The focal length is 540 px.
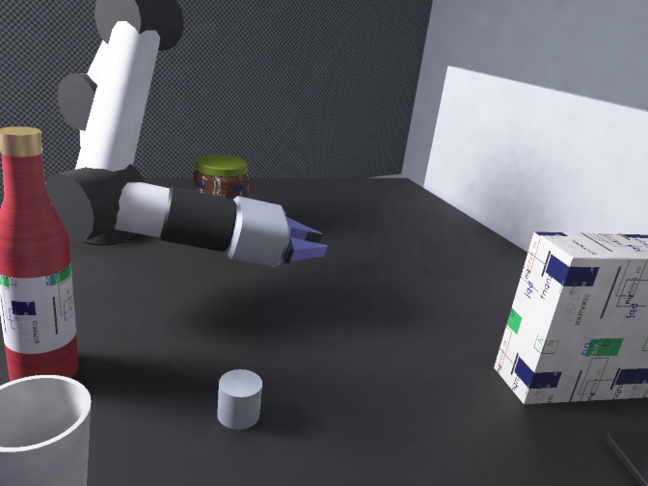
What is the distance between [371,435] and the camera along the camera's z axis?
1.595 ft

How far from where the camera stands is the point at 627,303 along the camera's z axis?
527 millimetres

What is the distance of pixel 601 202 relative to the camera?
87.3 centimetres

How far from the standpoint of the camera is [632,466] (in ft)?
1.581

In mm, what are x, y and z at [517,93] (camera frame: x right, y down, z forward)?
(367, -285, 1034)

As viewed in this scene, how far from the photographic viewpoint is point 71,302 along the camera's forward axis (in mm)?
485

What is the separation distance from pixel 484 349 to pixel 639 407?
16.4 cm

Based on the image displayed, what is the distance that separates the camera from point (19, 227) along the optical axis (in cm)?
42.9

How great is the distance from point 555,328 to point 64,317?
1.496 ft

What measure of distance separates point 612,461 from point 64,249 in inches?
20.58

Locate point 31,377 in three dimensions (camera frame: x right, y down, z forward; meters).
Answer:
(-0.185, 0.085, 0.337)

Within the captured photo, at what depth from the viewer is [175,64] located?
2.587m

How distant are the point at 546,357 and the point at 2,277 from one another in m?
0.500

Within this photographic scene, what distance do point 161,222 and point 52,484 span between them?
0.306 meters

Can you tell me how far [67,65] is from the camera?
2.303 m

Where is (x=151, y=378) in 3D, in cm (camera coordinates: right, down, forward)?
(-16.7, 13.2, 51.9)

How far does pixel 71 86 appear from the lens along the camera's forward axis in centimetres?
69.4

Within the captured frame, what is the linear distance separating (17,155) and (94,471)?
252mm
